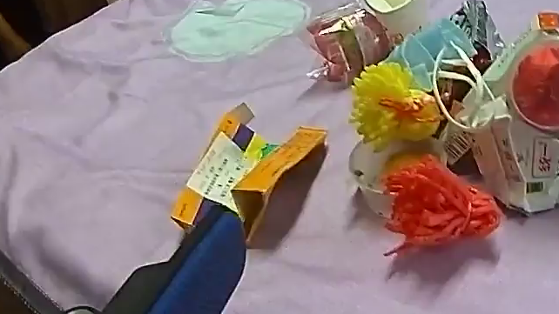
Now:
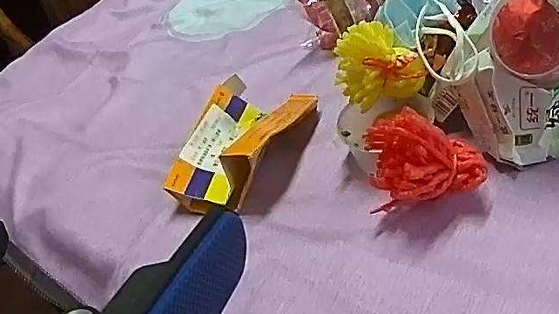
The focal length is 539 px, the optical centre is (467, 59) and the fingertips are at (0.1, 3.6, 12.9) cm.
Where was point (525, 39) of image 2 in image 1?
[545, 91]
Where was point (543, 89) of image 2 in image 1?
[557, 139]
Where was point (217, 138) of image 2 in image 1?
[224, 168]
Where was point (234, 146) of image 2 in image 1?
[246, 180]
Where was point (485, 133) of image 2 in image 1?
[496, 179]
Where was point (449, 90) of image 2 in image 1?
[462, 135]
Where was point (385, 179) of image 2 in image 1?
[401, 223]
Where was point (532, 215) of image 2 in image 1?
[541, 261]
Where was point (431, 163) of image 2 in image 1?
[448, 210]
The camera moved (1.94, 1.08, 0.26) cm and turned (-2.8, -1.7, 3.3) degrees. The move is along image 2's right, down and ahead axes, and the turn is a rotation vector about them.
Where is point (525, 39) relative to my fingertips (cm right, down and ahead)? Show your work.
Match in image 1: (545, 91)
Lens distortion: small
With the camera's turn undone = (545, 91) rotated by (2.8, 1.7, -3.3) degrees = (562, 60)
Disparity in x = 562 − 525 = 37 px
Pixels from centre = 562 − 467 = 95 px
Depth = (focal length × move right − pixels from centre × move ahead) / disparity = (539 × 1.94 − 95 × 0.26) / 37 = (1045.66 − 24.7) / 37 = 1020.96 / 37 = 27.6 cm
Right of the camera = (x − centre x) × depth / focal length = (525 − 467) × 27.6 / 539 = 3.0 cm
Down from the camera = (y − centre y) × depth / focal length = (39 − 59) × 27.6 / 539 = -1.0 cm
Offset = (right, down, depth) − fingertips = (3.0, -1.0, 27.6) − (0.1, 3.6, 12.9) = (2.9, -4.6, 14.7) cm
Between the fingers? no
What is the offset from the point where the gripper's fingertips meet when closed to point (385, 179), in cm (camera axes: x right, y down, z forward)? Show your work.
Match in image 1: (401, 223)
Lens distortion: small
With the camera's turn undone = (401, 223) rotated by (2.8, 1.7, -3.3) degrees = (427, 197)
Disparity in x = 427 − 385 = 42 px
Pixels from centre = 427 − 467 = -40 px
Depth = (focal length × move right − pixels from centre × move ahead) / disparity = (539 × 1.94 − (-40) × 0.26) / 42 = (1045.66 − (-10.4)) / 42 = 1056.06 / 42 = 25.1 cm
Right of the camera = (x − centre x) × depth / focal length = (385 − 467) × 25.1 / 539 = -3.8 cm
Down from the camera = (y − centre y) × depth / focal length = (179 − 59) × 25.1 / 539 = 5.6 cm
Offset = (right, down, depth) − fingertips = (-3.8, 5.6, 25.1) − (0.1, 3.6, 12.9) = (-3.9, 2.0, 12.2) cm
Between the fingers? no
